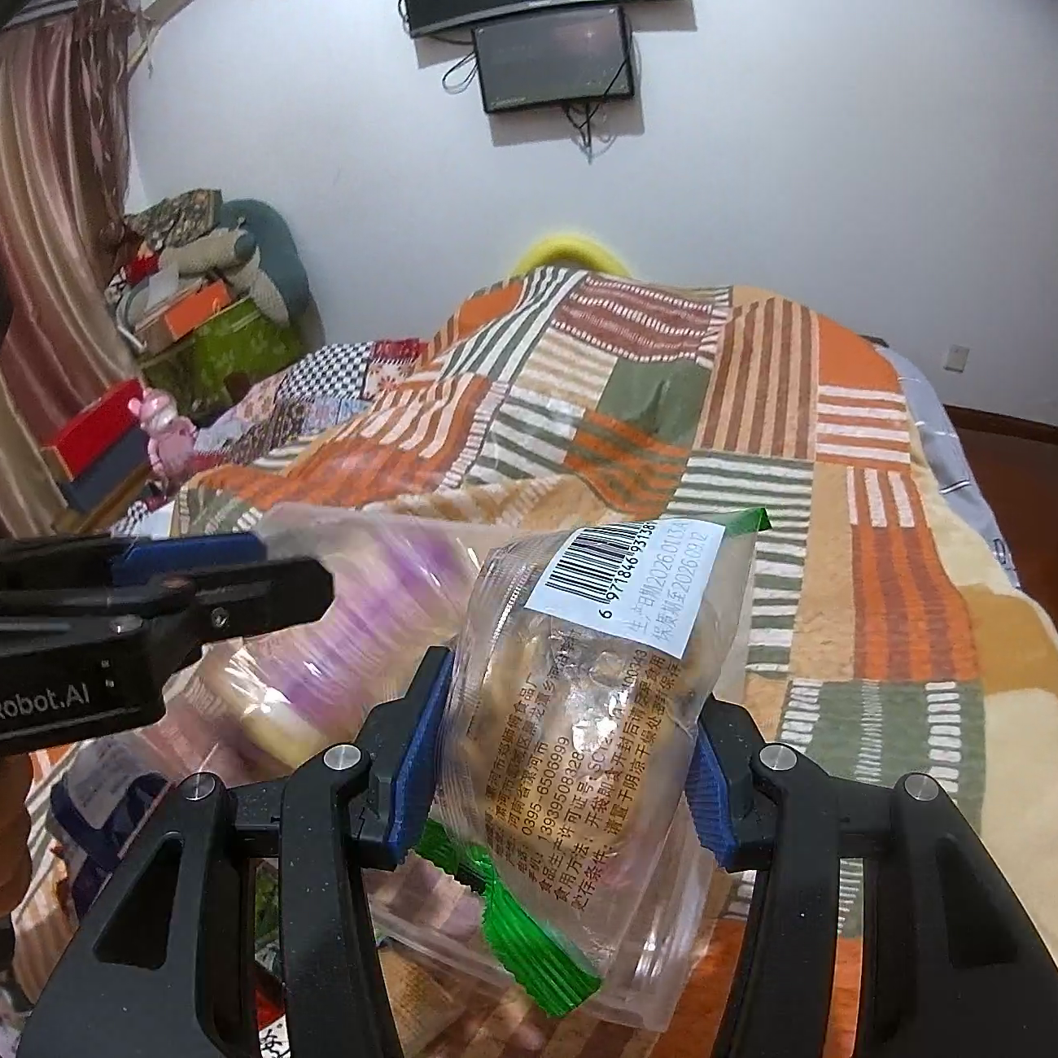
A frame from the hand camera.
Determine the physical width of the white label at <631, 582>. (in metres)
around 0.031 m

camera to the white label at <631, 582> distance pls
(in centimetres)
around 10.0 cm

